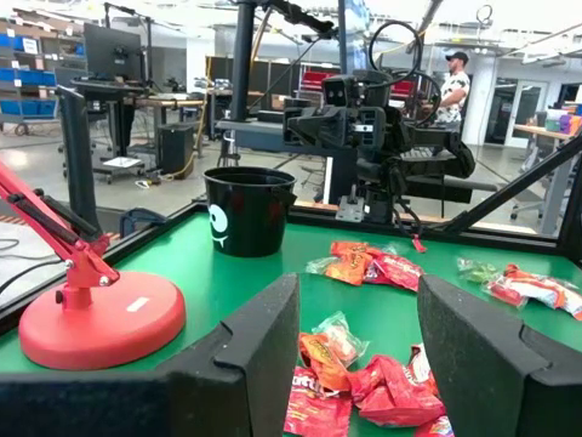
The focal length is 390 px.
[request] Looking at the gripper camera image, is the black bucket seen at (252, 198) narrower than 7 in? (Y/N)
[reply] Y
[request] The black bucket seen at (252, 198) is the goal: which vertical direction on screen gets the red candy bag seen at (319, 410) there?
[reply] up
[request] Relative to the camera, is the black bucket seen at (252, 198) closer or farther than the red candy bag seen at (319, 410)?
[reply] farther
